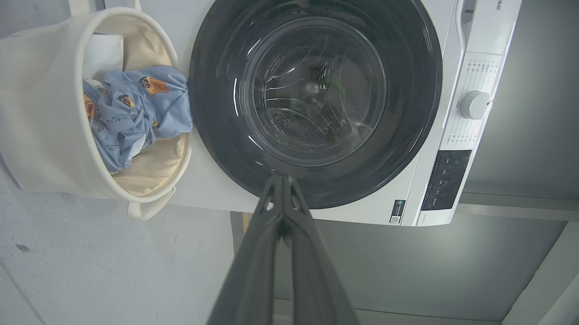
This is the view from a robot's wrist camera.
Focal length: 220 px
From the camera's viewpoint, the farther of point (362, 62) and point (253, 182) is point (253, 182).
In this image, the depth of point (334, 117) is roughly 48.5 centimetres.
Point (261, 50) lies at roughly 44.3 centimetres from the camera.
